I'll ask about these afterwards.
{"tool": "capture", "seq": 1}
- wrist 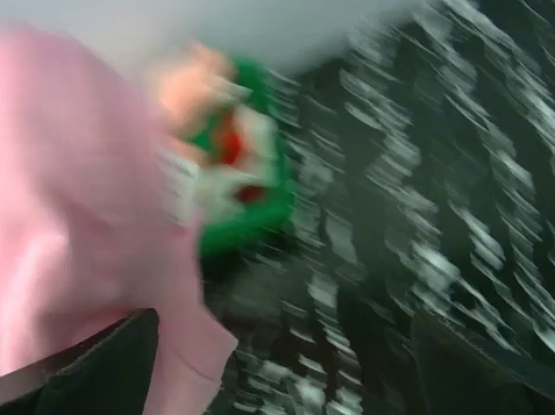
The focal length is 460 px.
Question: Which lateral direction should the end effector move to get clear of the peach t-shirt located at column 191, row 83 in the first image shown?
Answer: right

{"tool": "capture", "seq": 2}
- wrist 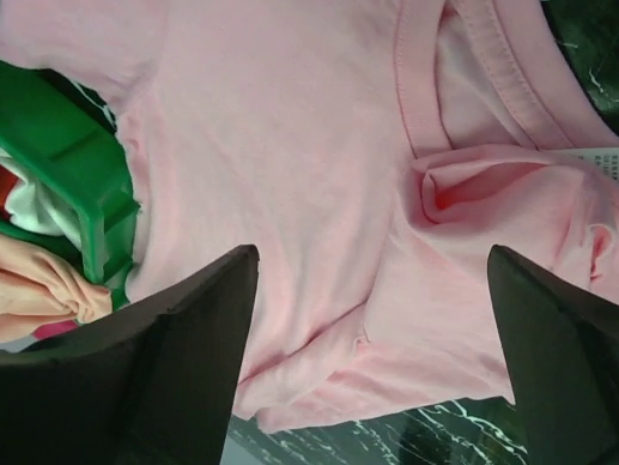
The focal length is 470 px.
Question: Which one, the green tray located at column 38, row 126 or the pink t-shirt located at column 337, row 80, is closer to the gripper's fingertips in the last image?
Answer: the pink t-shirt

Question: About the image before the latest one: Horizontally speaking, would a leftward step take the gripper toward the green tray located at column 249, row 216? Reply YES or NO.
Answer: YES

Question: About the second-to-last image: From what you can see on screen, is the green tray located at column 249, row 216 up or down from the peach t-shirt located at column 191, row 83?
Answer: down

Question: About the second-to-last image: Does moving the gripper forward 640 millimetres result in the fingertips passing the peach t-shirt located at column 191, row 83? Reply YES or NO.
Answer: YES

